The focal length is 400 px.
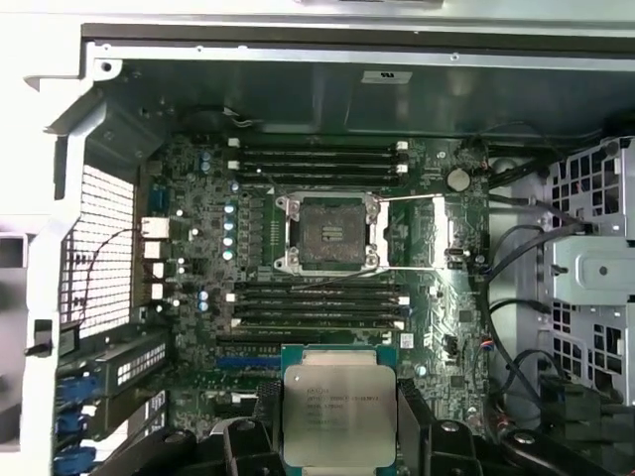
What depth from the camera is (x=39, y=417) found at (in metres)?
0.198

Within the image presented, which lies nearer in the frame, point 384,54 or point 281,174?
point 384,54

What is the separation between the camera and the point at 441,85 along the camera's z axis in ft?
0.808

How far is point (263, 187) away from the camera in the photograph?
35.6 centimetres

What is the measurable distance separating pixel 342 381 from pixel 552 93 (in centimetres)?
23.2

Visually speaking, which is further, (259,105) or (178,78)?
(259,105)

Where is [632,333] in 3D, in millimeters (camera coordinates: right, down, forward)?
(225, 65, 276)

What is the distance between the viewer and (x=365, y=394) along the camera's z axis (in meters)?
0.148

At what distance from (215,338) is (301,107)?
21.0 cm

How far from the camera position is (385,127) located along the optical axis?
0.343 metres

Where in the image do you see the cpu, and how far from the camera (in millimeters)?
[337,411], 148 millimeters

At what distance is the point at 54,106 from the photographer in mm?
210

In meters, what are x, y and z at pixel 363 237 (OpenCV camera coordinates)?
(0.043, -0.004, 0.353)

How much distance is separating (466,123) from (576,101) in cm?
7.9

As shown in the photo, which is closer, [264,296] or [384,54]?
[384,54]

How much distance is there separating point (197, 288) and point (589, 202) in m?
0.337

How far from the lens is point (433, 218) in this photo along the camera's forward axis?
0.356 metres

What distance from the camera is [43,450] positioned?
197 millimetres
